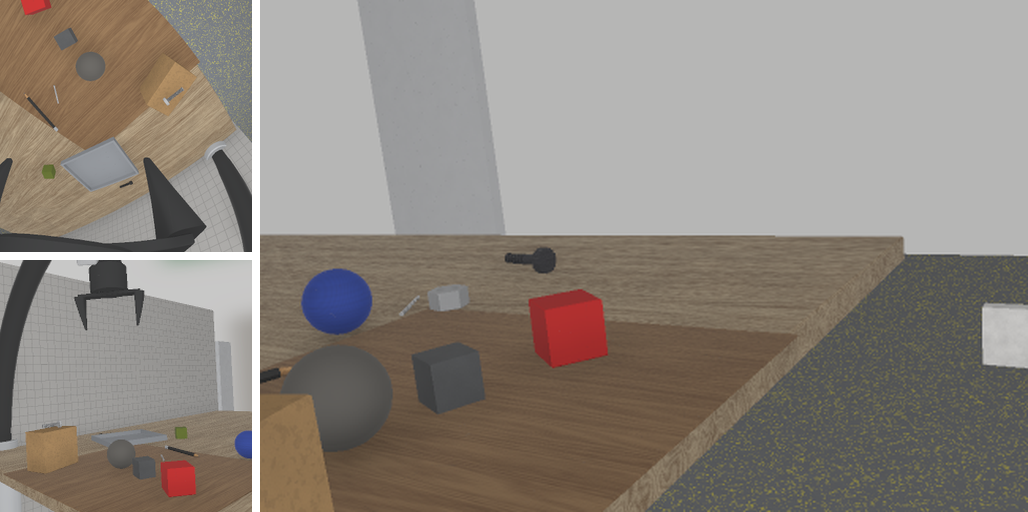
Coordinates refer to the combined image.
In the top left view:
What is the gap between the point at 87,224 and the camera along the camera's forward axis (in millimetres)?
746

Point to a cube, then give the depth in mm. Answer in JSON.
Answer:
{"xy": [66, 39], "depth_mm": 290}

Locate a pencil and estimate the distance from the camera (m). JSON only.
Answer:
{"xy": [40, 112], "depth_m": 0.394}

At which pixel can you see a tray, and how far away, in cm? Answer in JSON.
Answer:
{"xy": [101, 165], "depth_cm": 51.5}

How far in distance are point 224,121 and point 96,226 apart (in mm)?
646

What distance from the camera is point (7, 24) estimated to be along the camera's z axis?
276 mm

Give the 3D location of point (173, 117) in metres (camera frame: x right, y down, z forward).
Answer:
(0.122, -0.020, 0.452)

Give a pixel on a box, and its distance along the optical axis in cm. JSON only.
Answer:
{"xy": [166, 84], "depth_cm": 31.1}

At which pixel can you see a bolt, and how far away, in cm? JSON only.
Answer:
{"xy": [172, 96], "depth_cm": 31.4}

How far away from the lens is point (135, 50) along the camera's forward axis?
34.8cm

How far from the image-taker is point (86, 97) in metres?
0.395

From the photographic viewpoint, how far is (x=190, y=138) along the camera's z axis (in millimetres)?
498

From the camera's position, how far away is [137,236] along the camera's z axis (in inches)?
20.99

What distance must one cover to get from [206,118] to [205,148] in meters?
0.111

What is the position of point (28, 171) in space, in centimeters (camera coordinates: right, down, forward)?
(-31.0, 14.9, 51.6)

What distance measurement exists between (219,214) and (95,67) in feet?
1.501

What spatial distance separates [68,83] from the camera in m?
0.371

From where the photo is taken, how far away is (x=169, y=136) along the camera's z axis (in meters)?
0.485

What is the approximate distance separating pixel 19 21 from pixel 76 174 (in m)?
0.443

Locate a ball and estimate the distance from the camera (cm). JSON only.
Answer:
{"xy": [90, 66], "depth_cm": 30.2}
